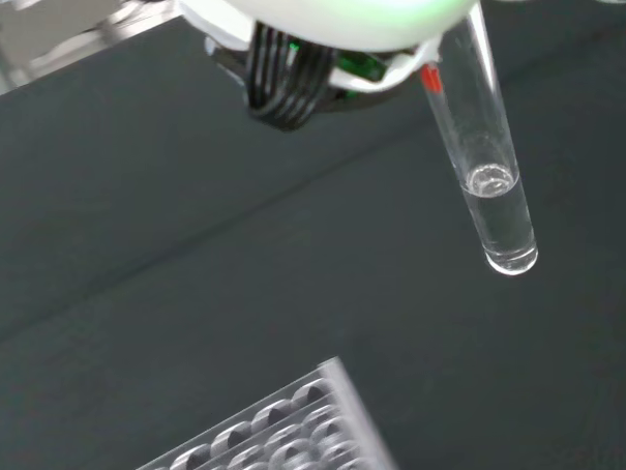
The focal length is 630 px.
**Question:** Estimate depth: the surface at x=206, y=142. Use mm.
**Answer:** 612 mm

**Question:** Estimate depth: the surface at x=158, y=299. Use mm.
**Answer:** 503 mm

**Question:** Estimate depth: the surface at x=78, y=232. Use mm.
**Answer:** 563 mm

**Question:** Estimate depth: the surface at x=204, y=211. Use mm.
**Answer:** 555 mm

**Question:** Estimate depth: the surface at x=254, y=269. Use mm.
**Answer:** 507 mm

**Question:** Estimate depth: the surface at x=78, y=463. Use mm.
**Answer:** 429 mm

